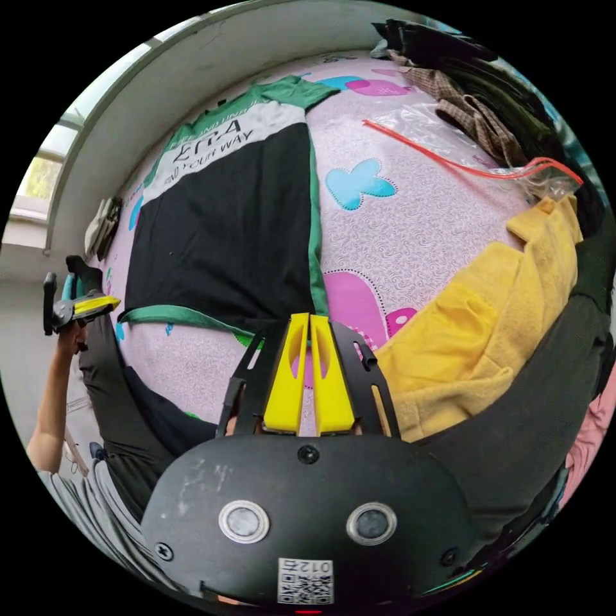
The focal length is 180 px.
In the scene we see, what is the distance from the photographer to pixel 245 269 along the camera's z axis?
270 millimetres

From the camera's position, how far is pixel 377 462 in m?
0.04

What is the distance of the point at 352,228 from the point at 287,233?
0.317 ft

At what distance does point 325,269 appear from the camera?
242 mm

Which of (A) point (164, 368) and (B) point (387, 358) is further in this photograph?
(A) point (164, 368)

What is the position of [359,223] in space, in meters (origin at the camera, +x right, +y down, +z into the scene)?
(0.071, -0.128, 0.231)

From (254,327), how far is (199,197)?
33.5 cm

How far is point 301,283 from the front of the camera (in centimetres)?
24.5

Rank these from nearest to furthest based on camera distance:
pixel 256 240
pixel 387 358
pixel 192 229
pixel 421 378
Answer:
pixel 421 378, pixel 387 358, pixel 256 240, pixel 192 229

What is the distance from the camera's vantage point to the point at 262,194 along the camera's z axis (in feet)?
0.89

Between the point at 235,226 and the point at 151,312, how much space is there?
29.7cm

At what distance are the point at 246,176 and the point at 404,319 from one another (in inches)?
14.90

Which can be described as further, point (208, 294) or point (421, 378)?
point (208, 294)

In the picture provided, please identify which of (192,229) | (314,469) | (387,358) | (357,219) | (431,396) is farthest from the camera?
(192,229)

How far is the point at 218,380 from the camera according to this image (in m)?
0.29

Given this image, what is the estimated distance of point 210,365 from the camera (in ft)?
0.95

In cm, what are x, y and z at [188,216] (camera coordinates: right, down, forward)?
(-27.1, -22.1, 32.1)

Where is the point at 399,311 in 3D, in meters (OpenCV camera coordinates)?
(0.118, -0.004, 0.217)

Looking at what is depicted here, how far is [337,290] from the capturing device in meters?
0.24

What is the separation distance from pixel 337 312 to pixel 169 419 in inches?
16.00

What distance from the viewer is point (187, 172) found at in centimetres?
34.9

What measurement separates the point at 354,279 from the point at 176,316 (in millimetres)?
341

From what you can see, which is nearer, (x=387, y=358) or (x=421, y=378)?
(x=421, y=378)
